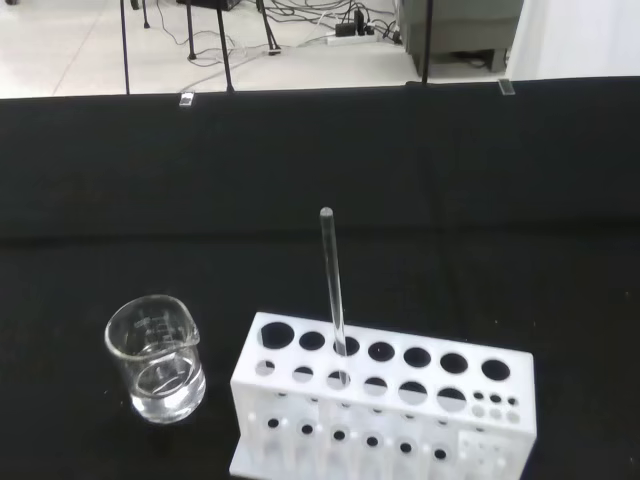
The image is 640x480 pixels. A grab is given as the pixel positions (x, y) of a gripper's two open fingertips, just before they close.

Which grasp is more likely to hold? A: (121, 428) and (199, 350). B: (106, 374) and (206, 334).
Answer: B

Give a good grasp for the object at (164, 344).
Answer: [[101, 369], [207, 329]]

